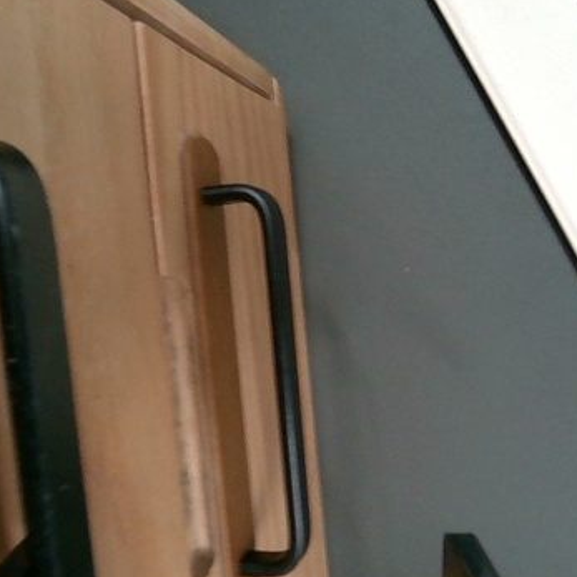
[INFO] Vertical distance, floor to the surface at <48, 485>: 29 cm
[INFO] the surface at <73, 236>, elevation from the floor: 23 cm
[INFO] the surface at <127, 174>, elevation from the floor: 20 cm
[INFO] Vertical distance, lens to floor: 38 cm
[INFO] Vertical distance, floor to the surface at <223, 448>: 15 cm
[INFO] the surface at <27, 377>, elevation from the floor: 29 cm
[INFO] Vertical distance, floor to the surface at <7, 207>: 29 cm
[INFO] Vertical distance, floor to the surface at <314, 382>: 0 cm
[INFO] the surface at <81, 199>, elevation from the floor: 22 cm
